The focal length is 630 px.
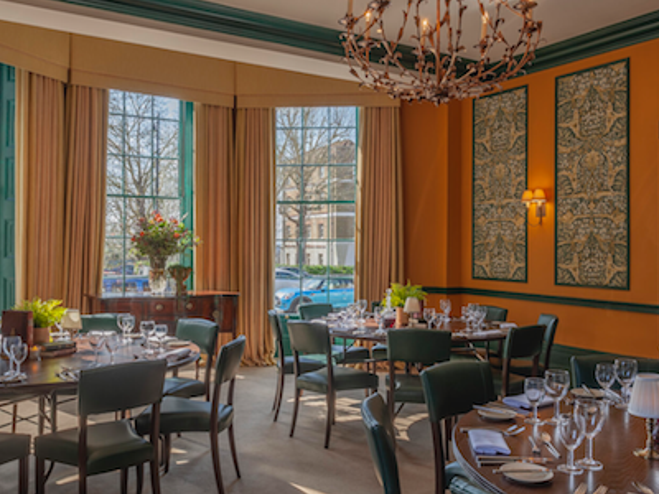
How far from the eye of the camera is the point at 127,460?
3.18 m

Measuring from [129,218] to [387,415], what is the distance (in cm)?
556

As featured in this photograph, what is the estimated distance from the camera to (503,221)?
23.4 feet

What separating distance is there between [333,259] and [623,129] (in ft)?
12.3

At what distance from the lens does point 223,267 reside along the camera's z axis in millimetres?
7804

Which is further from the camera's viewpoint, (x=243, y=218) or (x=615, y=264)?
(x=243, y=218)

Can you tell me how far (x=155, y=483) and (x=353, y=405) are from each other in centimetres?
298

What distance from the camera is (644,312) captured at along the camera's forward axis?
225 inches

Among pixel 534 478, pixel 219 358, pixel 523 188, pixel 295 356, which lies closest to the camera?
pixel 534 478

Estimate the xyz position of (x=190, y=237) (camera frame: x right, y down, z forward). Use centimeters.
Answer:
(-170, -11, 767)

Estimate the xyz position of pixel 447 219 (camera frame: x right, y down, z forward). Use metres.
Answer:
(1.42, -0.33, 7.58)

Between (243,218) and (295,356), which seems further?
(243,218)

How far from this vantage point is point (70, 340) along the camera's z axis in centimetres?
423

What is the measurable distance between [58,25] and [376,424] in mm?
4593

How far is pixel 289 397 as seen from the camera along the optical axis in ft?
20.8

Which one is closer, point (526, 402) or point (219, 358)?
point (526, 402)

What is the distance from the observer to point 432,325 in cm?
536

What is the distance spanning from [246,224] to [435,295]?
2.48 meters

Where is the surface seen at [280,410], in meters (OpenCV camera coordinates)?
(-0.44, 1.49, 5.77)

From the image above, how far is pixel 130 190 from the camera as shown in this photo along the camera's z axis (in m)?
7.47

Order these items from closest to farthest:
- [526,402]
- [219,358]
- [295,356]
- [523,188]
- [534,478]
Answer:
[534,478], [526,402], [219,358], [295,356], [523,188]

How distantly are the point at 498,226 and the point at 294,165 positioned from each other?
2674 mm

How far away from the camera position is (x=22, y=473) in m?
3.31
